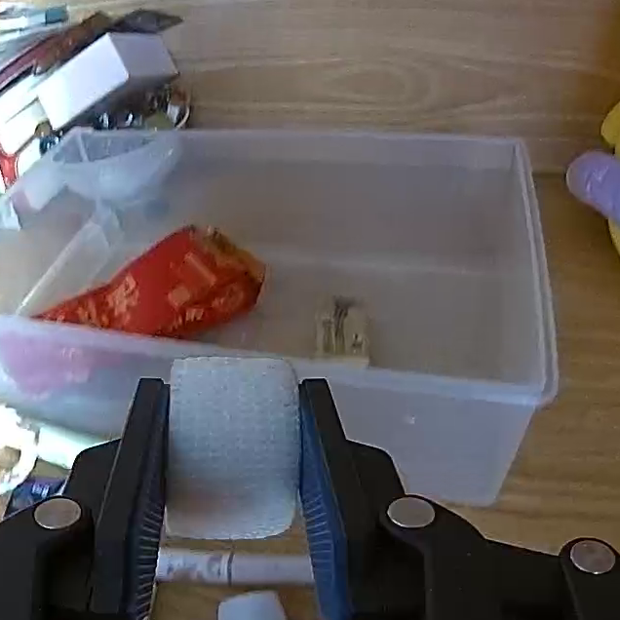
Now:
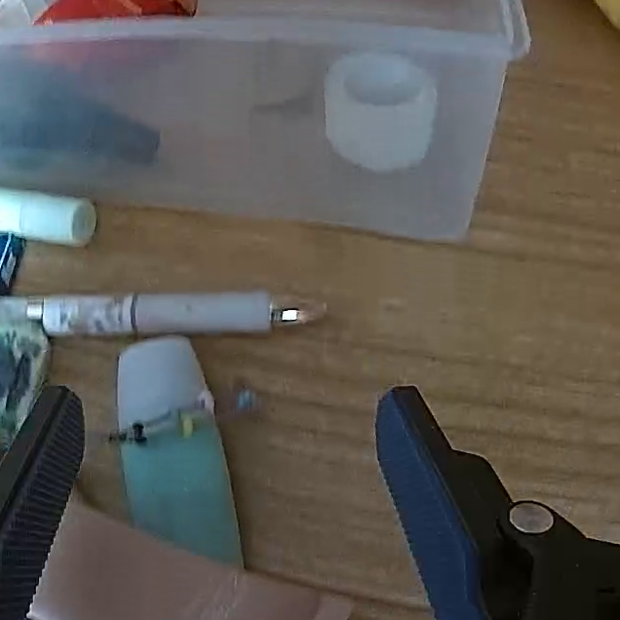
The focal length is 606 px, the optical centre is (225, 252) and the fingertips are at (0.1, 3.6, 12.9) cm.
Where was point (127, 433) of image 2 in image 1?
out of view
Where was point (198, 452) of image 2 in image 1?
out of view
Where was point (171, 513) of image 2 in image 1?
out of view
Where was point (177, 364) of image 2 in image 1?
[268, 613]
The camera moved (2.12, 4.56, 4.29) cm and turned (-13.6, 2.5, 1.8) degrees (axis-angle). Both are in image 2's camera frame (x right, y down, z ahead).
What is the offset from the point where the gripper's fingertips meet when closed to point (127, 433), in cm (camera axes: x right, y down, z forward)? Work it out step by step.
Match in image 1: out of view, so can't triangulate
Estimated depth ≈ 13.8 cm
Right of the camera ≈ -2.3 cm
Down from the camera ≈ 4.3 cm
From the fingertips = (right, down, depth) - fingertips = (-2.3, 4.3, 13.8) - (0.1, 3.6, 12.9) = (-2.4, 0.7, 0.9) cm
Would closing now pinch that exact spot? maybe
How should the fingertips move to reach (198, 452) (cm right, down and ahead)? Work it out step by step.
Match in image 1: out of view, so can't triangulate
Estimated depth ≈ 13.5 cm
Right of the camera = (x - centre x) × depth / focal length = (198 - 225) × 13.5 / 606 = -0.6 cm
Down from the camera = (y - centre y) × depth / focal length = (452 - 252) × 13.5 / 606 = 4.5 cm
From the fingertips = (right, down, depth) - fingertips = (-0.6, 4.5, 13.5) - (0.1, 3.6, 12.9) = (-0.7, 0.9, 0.6) cm
Would closing now pinch that exact spot? maybe
